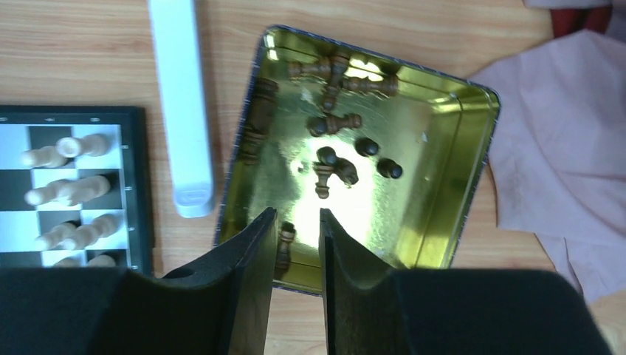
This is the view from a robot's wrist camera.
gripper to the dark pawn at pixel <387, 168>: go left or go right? Right.
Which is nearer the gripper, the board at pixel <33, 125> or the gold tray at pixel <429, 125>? The gold tray.
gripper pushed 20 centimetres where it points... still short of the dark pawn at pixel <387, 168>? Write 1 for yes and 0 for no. 0
